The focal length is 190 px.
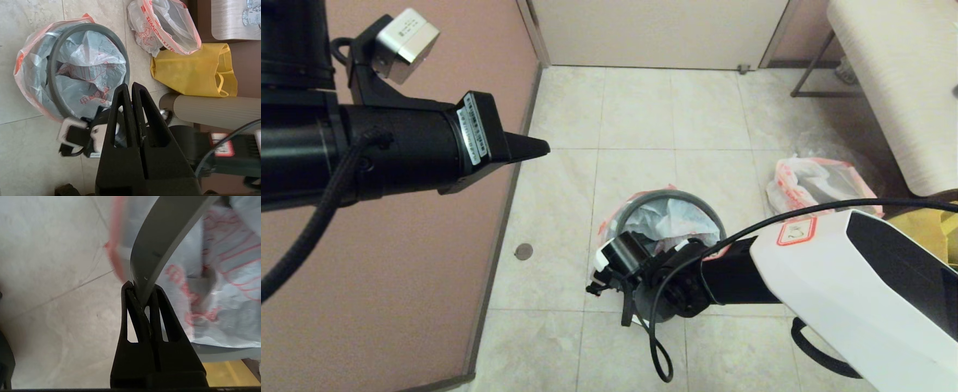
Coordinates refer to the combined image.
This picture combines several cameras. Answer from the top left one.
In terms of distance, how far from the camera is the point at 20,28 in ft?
2.031

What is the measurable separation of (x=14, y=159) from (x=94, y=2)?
691 millimetres

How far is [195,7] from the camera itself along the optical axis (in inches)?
47.15

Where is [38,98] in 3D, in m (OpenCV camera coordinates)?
(-0.205, 0.002, 0.412)

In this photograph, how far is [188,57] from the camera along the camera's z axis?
2.926 ft

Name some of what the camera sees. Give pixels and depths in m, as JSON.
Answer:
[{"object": "yellow bag", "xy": [191, 68], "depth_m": 0.904}, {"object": "bin", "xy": [35, 78], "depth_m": 0.401}, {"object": "new bag", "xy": [91, 63], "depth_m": 0.491}]

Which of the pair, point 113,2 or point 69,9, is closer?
point 69,9

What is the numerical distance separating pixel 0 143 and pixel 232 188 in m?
1.164

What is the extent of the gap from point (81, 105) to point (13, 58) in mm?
313

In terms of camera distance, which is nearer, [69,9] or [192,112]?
[69,9]

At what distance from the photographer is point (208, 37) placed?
1.146 m

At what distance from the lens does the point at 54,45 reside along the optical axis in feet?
1.358

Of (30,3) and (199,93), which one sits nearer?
(30,3)

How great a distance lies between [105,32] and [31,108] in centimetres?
39.0

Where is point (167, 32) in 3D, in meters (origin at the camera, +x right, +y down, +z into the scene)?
(0.159, -0.283, 0.844)

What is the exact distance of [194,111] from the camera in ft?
3.074

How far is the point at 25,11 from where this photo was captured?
2.052ft

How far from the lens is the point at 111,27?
2.815ft
